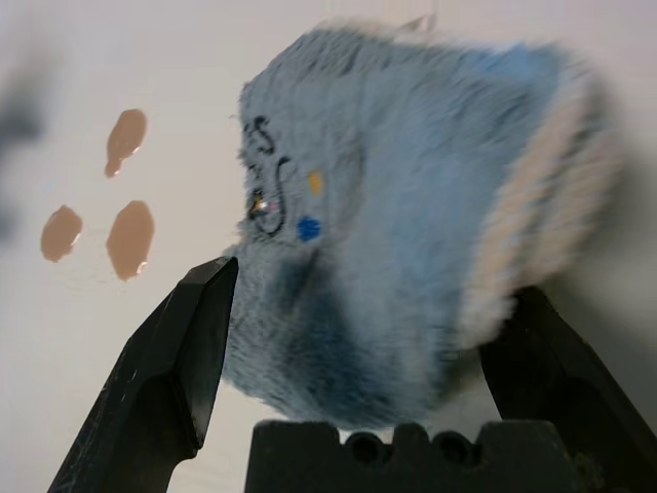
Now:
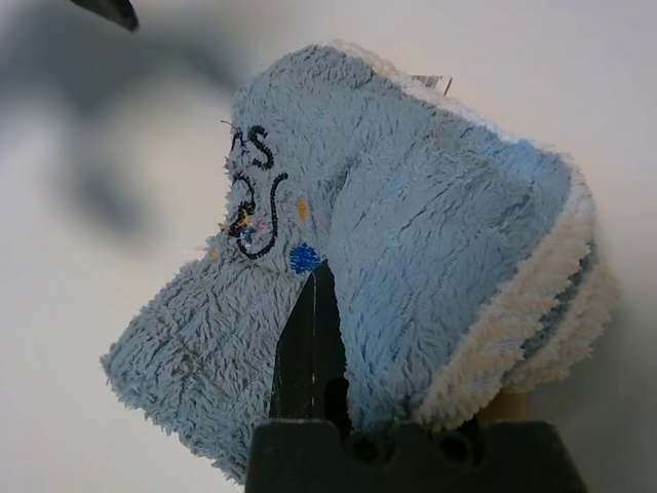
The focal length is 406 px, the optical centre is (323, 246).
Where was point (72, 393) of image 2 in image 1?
[14, 335]
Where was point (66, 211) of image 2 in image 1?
out of view
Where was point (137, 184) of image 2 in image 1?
[23, 213]
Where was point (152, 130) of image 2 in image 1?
[25, 180]
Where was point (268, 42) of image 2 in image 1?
[67, 99]
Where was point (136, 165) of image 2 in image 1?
[21, 203]
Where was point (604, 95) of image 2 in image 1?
[202, 45]
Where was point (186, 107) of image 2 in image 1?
[37, 158]
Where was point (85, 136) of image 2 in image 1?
out of view
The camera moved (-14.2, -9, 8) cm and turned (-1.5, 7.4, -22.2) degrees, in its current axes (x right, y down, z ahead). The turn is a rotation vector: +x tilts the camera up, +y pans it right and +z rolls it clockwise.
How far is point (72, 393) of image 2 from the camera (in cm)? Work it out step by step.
Match in image 1: (14, 335)
Lens distortion: small
With the camera's turn undone = (14, 335) rotated by (1.5, -7.4, 22.2) degrees = (-87, 186)
Parallax in y = 186 - 393 = -207 px
Pixels from centre = 186 - 246 = -60 px
Depth = (focal length * move down - pixels from centre * move ahead) / parallax = (406 * (-9) - (-60) * 8) / (-207) = (-3654 - (-480)) / (-207) = -3174 / (-207) = 15.3 cm
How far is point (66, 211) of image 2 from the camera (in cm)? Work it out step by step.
Match in image 1: out of view, so can't triangulate
Depth by eye ~ 18.6 cm
